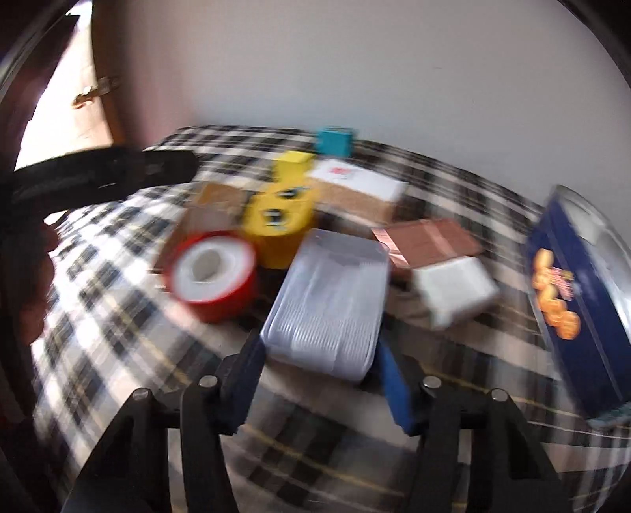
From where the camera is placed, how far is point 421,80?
0.679ft

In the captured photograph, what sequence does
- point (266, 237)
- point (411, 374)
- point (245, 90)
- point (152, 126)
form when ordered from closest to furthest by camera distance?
1. point (411, 374)
2. point (266, 237)
3. point (245, 90)
4. point (152, 126)

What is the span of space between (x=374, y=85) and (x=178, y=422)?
360mm

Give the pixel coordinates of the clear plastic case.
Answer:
(327,304)

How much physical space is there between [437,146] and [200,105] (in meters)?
0.429

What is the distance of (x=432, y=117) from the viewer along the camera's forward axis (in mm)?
236

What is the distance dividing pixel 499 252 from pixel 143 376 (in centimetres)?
26.4

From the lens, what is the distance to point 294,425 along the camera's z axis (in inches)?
3.55

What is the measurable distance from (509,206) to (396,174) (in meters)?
0.143

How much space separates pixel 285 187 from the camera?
5.88 inches

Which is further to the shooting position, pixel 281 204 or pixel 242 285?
pixel 281 204

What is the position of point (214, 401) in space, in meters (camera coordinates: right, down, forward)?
(-0.034, 0.043, 0.067)

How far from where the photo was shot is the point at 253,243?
130mm

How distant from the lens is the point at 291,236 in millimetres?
127

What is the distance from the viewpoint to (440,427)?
0.171 ft

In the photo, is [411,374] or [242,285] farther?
[242,285]

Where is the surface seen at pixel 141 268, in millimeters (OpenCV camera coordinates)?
(-132, -2, 146)

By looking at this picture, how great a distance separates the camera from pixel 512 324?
0.118m
